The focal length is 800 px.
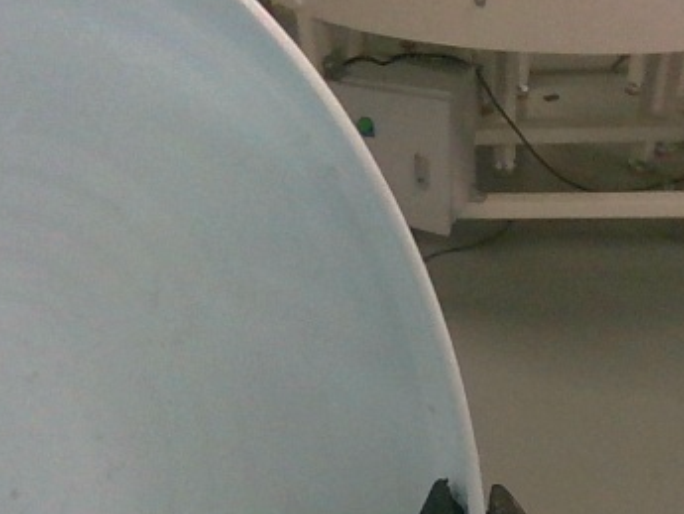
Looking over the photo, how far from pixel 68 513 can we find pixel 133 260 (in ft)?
0.149

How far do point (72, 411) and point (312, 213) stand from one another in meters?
0.059

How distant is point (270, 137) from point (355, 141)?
0.62 inches

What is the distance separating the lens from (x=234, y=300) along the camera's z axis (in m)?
0.112

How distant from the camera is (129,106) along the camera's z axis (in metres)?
0.117

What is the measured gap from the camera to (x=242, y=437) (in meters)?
0.112

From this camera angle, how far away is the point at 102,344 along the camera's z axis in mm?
129

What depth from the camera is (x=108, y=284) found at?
0.420 ft

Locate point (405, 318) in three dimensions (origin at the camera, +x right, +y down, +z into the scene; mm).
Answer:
(8, 7, 95)

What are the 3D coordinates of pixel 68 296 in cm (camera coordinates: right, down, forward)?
(-4.4, 0.7, 13.1)

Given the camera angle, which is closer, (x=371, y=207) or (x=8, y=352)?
(x=371, y=207)

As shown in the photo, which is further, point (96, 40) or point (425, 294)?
point (96, 40)

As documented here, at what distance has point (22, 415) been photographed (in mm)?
136

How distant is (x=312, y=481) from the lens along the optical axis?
10.7 centimetres

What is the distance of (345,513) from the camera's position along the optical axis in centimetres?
10.4

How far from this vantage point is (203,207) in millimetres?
114

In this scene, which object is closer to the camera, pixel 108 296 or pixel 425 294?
pixel 425 294

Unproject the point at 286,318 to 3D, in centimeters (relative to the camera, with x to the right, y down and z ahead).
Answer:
(-0.8, 0.9, 10.9)

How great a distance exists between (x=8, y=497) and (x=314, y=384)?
0.221 ft

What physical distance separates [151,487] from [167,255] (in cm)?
3.9
